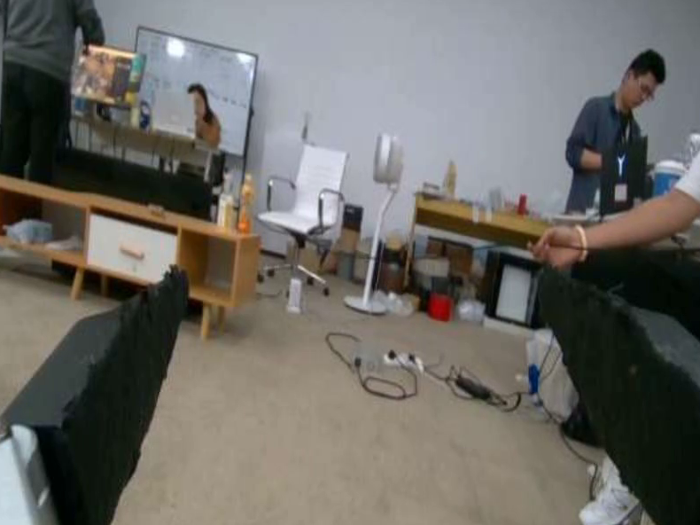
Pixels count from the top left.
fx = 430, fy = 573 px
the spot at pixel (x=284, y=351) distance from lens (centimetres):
206.6
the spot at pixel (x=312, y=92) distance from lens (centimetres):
484.6
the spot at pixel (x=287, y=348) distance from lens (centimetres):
210.3
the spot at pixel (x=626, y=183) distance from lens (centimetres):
194.0
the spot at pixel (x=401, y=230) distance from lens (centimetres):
472.0
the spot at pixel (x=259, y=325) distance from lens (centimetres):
235.1
